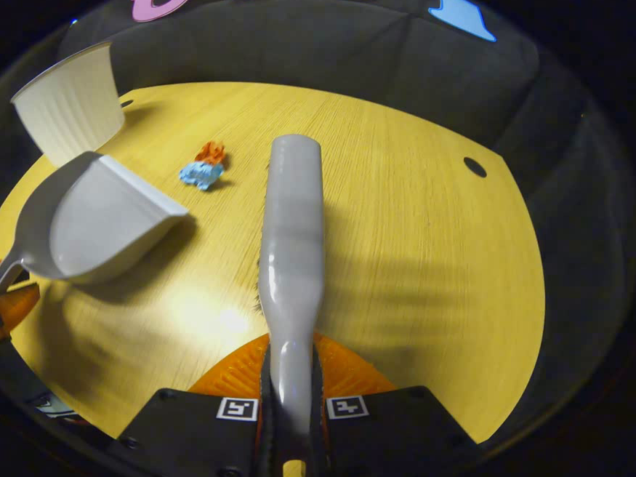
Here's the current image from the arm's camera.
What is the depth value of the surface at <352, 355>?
I'd estimate 10.5 centimetres.
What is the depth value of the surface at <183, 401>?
I'd estimate 5.4 centimetres.
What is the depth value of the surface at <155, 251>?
I'd estimate 18.1 centimetres.
